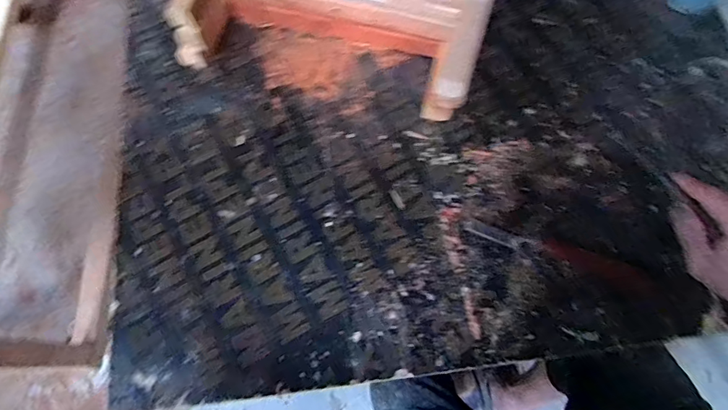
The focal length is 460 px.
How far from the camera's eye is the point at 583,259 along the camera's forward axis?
1.573ft

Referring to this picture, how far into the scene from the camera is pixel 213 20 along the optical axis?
1.890ft

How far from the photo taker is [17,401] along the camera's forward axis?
1.097 m

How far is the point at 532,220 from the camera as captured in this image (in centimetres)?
49.7

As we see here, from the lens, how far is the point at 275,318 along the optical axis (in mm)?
472

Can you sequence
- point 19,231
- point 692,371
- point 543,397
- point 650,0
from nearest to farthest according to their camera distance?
1. point 650,0
2. point 543,397
3. point 692,371
4. point 19,231

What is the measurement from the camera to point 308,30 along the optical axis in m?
0.583

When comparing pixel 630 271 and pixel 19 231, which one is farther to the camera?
pixel 19 231

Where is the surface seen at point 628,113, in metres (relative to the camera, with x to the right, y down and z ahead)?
(0.311, -0.108, 0.538)

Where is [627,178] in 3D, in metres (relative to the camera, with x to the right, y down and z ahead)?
(0.287, -0.029, 0.498)

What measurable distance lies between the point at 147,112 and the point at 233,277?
0.230 meters

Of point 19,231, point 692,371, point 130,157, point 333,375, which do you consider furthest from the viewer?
point 19,231

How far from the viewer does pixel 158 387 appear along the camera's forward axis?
454 millimetres

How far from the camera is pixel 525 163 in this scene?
52.3cm

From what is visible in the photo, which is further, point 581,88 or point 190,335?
point 581,88

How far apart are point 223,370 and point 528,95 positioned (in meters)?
0.462

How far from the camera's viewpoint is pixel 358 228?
0.500m

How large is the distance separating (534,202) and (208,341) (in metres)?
0.378

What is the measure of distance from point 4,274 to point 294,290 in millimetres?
1165

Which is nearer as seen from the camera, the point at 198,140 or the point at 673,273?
the point at 673,273

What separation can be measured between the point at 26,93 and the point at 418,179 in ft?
4.496

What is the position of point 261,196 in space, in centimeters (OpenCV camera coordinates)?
(-11.6, -0.9, 51.8)

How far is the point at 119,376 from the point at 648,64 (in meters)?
0.686
